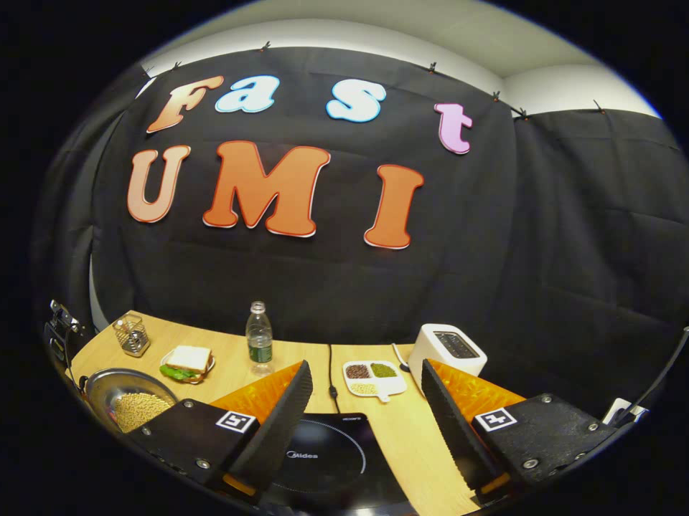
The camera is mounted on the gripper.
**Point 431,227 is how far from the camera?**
69.4 cm.

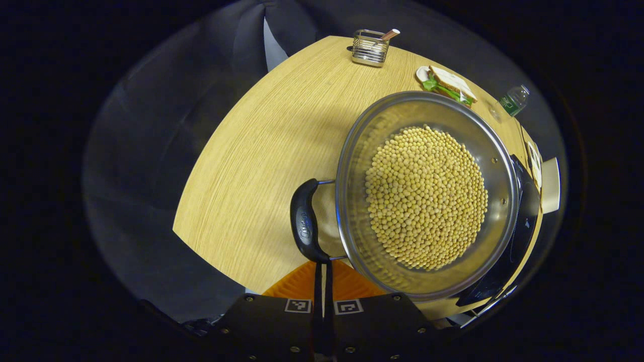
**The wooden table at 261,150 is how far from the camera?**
21.6 cm.

